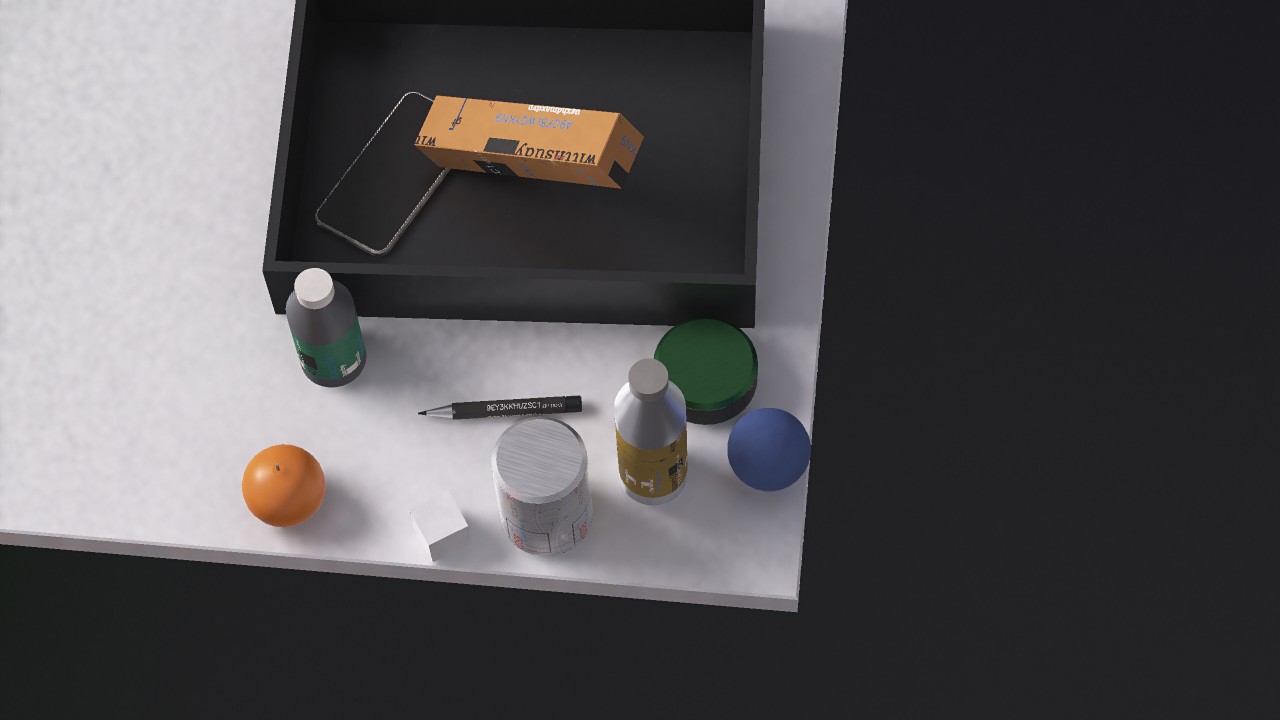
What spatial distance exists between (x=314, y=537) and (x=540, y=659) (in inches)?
32.29

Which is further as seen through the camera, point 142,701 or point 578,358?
point 142,701

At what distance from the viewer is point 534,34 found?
2433mm

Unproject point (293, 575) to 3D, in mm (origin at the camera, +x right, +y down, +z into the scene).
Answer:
(-382, 238, 3060)

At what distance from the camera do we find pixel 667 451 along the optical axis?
2144 millimetres

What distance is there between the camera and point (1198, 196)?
10.657 ft

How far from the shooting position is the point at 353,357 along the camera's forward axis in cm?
225.8

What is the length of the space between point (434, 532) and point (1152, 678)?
1.087m

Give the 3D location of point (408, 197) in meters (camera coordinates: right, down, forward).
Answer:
(-0.196, -0.138, 2.351)

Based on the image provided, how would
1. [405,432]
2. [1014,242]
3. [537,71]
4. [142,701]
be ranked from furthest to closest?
[1014,242] > [142,701] > [537,71] > [405,432]

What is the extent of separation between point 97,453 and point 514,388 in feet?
1.128

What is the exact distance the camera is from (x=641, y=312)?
2.283m

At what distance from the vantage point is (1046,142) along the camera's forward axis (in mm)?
3287

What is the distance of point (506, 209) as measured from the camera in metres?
2.353

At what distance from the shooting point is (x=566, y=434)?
2.137m

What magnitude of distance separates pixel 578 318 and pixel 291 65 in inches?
12.85

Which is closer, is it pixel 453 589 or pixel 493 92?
pixel 493 92

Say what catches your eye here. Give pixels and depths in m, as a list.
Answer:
- phone (384, 183): 2.358 m
- bottle (325, 329): 2.202 m
